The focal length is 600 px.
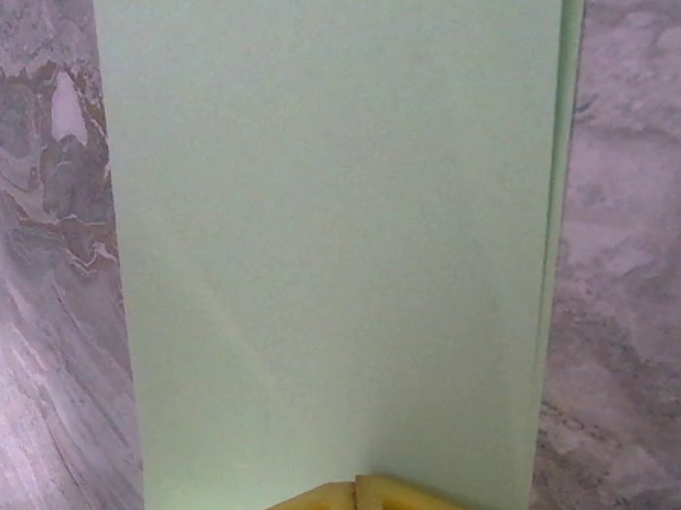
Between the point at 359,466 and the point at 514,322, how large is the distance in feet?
0.127

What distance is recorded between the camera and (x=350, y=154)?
87 millimetres

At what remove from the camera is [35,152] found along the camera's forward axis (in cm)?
17.2

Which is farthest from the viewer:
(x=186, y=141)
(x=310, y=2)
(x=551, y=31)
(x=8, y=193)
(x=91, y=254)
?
(x=8, y=193)

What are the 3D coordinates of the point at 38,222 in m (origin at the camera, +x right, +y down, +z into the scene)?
(-0.090, -0.010, 0.178)

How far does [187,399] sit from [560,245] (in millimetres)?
92

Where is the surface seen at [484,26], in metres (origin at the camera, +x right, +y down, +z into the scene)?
(0.017, -0.027, 0.070)

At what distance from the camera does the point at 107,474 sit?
0.552 ft

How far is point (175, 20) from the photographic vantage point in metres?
0.114

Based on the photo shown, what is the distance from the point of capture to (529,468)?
0.072 metres

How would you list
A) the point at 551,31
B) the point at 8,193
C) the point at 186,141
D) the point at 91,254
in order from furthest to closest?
the point at 8,193 > the point at 91,254 > the point at 186,141 > the point at 551,31

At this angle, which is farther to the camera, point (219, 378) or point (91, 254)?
point (91, 254)

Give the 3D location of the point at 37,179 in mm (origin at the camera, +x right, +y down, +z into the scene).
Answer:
(-88, -22, 174)

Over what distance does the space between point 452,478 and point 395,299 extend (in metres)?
0.026

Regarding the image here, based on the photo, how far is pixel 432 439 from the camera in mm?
83

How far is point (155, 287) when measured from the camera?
133mm

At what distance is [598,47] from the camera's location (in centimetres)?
6.2

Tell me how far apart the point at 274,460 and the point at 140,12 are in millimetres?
93

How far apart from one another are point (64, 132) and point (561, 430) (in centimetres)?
14.2

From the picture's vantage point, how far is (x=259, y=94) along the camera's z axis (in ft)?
0.329

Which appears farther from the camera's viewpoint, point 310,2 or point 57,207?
point 57,207

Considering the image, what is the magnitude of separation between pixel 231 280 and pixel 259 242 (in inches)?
0.47

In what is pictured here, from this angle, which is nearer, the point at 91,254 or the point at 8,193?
the point at 91,254
